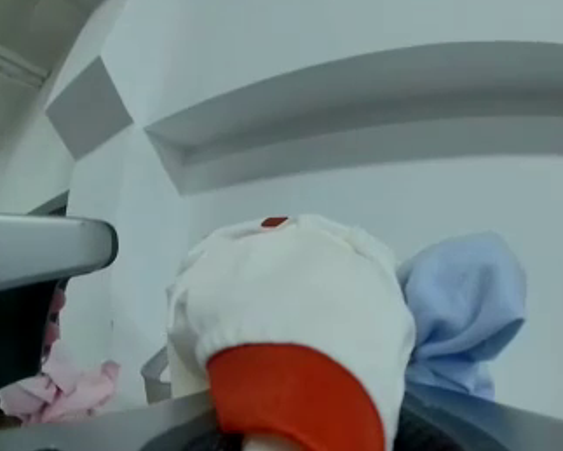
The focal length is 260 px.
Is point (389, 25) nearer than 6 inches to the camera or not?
No
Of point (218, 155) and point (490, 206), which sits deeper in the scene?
Point (218, 155)
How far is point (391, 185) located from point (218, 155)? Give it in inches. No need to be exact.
Approximately 18 inches
